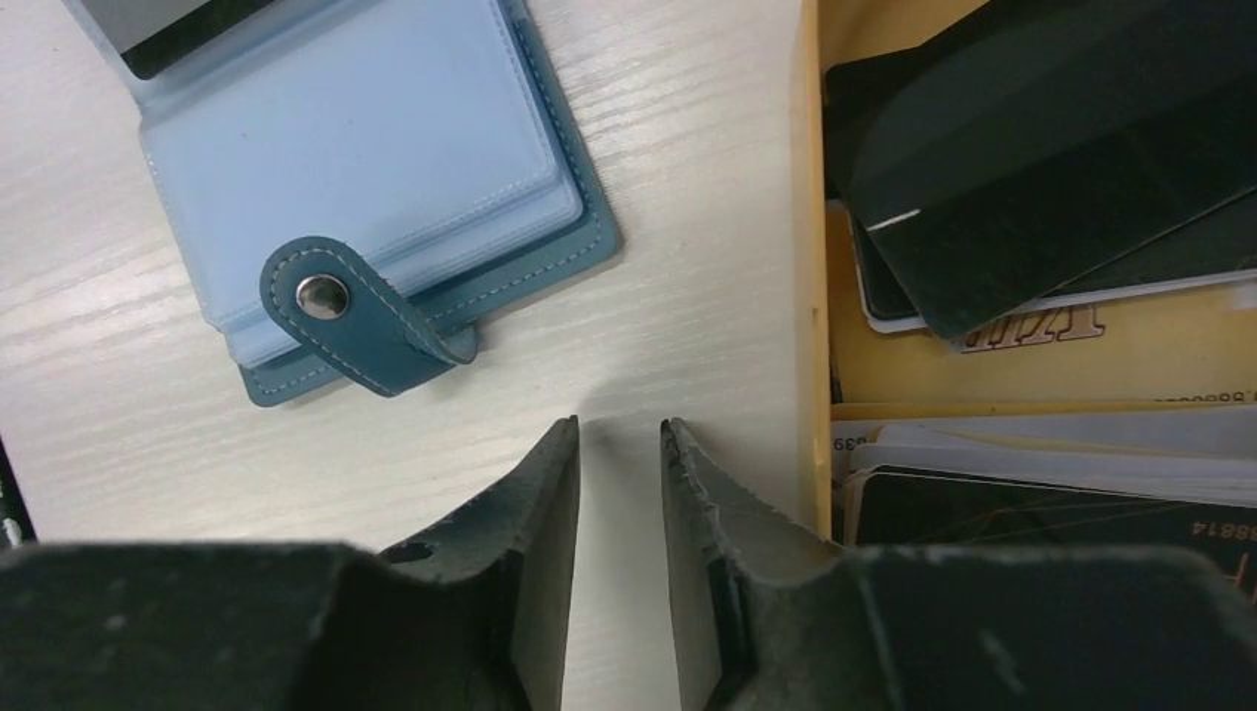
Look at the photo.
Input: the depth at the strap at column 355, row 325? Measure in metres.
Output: approx. 0.131m
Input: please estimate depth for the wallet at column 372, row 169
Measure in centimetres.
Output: approx. 14.6cm
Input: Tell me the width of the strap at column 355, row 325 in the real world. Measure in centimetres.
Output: approx. 2.2cm
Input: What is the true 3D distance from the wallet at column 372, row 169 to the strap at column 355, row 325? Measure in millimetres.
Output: approx. 40mm
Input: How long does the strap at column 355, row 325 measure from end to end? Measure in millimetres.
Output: approx. 42mm
